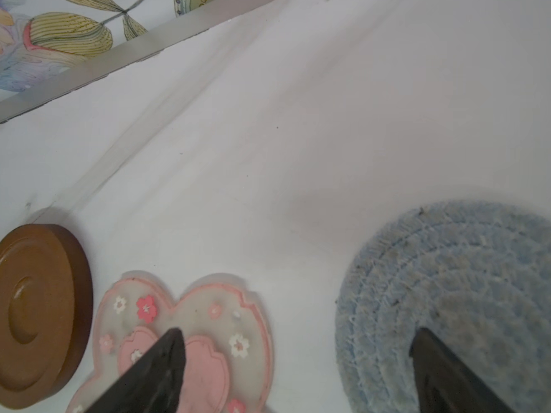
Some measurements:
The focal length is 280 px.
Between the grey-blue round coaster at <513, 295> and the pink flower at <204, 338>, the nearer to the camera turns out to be the grey-blue round coaster.
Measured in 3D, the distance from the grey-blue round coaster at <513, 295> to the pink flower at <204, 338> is 5.4 inches.
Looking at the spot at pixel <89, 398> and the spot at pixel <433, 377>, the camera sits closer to the spot at pixel <433, 377>.
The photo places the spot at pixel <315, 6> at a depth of 5.6 inches.
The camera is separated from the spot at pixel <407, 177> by 4.7 inches.
